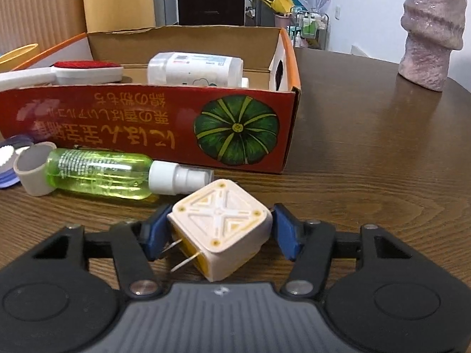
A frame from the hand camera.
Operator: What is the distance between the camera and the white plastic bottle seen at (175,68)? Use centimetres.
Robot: About 22.0 cm.
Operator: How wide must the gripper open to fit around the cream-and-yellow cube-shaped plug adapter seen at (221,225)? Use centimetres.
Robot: roughly 4.3 cm
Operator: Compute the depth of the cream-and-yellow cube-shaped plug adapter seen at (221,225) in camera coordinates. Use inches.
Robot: Around 4.5 in.
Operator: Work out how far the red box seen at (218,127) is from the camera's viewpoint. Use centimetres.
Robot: 18.2 cm or so.
